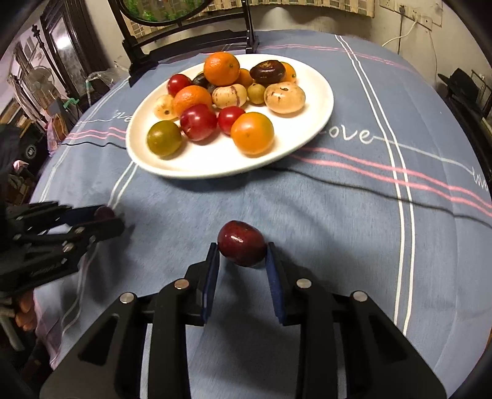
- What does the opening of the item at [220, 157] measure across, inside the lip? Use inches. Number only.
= 9.1
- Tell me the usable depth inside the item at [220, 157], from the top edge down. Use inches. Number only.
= 1.1
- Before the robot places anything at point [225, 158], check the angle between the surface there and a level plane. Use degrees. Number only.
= 2
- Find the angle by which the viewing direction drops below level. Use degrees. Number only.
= 60
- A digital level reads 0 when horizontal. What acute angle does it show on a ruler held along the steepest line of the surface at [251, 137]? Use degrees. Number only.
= 54
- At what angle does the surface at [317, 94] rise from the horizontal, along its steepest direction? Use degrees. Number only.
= 43
